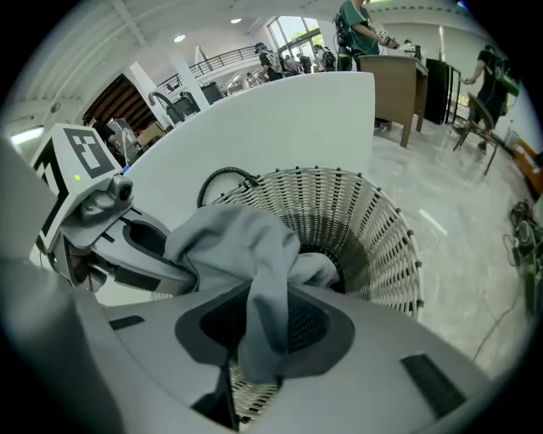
How far apart are the point at <292, 192> and the point at <366, 160> in real space, point to point?
46.8 cm
Does the point at <277, 120> sit beyond the 10 cm mark from the camera? (yes/no)
yes
How much distance separates the camera from the point at <366, 160>?
45.9 cm
the camera and the point at <331, 140> more than 10 cm apart? (yes/no)
yes
The point at <366, 166> and the point at <292, 192>: which is further from the camera?
the point at <366, 166>
Estimate how far the point at <366, 166> lies from the point at <331, 140> in the physical scene.
32.7 cm
How far is the point at <297, 112> located from the point at <305, 107>?
2.4 cm
